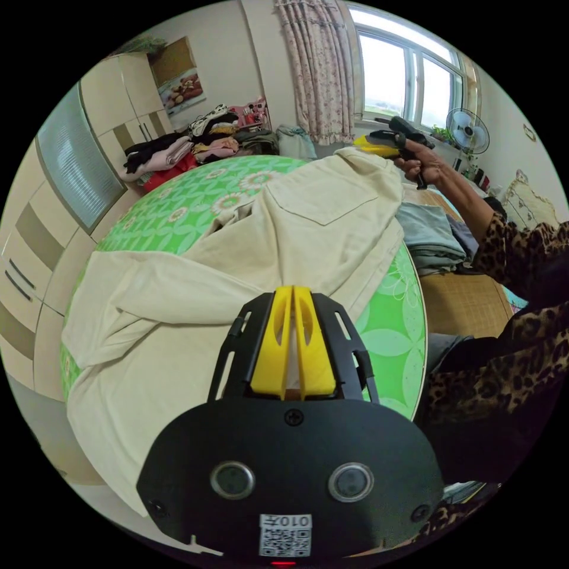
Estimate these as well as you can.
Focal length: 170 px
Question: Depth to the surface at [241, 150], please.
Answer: 126.0 cm

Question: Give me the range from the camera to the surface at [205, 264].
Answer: 24.3 cm

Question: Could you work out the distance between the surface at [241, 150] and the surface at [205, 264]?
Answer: 170.4 cm

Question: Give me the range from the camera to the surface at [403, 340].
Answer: 18.7 cm

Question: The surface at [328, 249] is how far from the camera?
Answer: 23.7 cm

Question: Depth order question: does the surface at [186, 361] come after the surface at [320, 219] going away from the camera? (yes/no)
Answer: No

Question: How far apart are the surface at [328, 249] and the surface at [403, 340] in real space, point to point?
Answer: 16.8 cm

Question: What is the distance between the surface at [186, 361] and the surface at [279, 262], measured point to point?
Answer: 19.3 cm

